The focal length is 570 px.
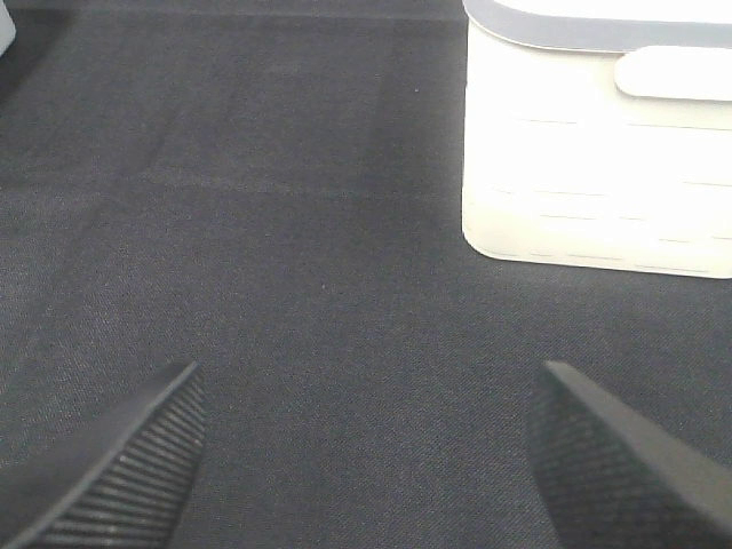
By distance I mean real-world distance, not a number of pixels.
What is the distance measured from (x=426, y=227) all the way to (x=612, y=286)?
145mm

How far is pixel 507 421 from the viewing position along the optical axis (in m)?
0.360

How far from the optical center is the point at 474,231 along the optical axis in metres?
0.433

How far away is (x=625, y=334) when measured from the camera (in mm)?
396

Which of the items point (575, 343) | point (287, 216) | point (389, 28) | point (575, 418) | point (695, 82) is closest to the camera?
point (575, 418)

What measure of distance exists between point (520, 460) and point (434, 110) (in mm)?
334

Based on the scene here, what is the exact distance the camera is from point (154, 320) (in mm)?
412

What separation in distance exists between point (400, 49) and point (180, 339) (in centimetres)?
38.9

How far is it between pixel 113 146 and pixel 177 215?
0.114 m

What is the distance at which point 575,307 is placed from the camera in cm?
41.1

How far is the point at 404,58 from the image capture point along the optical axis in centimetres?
60.5

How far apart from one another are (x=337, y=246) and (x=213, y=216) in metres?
0.109

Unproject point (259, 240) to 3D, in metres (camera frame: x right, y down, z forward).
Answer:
(-0.085, -0.011, 0.455)

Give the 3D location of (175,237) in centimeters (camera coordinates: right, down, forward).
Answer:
(-15.3, -1.4, 45.9)

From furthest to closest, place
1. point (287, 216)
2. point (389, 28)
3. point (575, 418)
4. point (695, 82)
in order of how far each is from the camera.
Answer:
point (389, 28), point (287, 216), point (695, 82), point (575, 418)

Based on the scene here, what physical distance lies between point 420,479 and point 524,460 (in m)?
0.064

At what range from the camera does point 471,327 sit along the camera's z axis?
1.319 feet

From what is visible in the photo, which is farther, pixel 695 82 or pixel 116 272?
pixel 116 272

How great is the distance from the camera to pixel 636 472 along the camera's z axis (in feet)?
0.271

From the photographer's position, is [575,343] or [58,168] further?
[58,168]

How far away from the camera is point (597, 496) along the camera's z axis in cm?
9.2

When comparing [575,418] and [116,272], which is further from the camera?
[116,272]

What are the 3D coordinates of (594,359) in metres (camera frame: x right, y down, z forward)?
(0.152, 0.070, 0.385)
